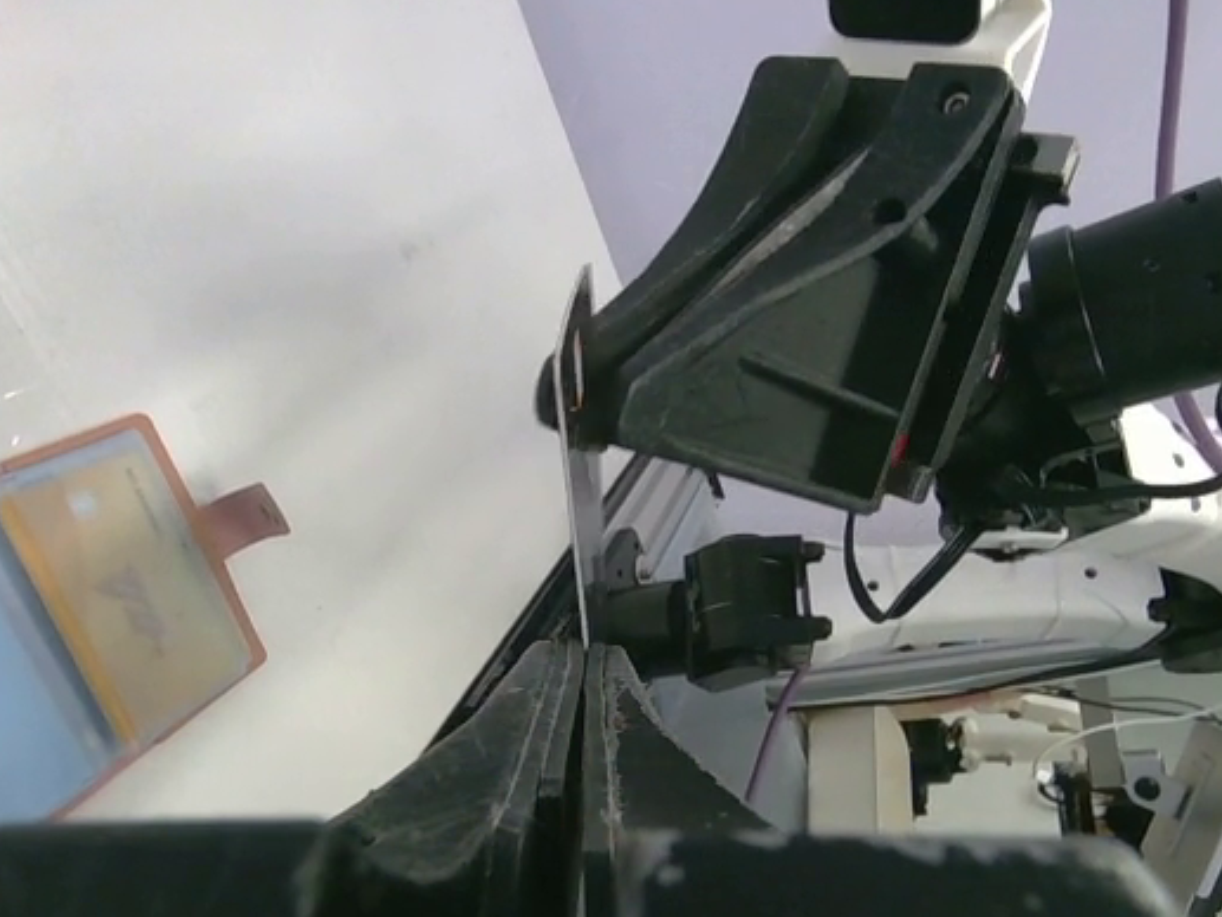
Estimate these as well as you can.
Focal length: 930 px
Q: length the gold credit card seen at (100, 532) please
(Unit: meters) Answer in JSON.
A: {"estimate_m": 0.092}
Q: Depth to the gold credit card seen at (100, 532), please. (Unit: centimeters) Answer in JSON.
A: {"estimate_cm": 30.4}
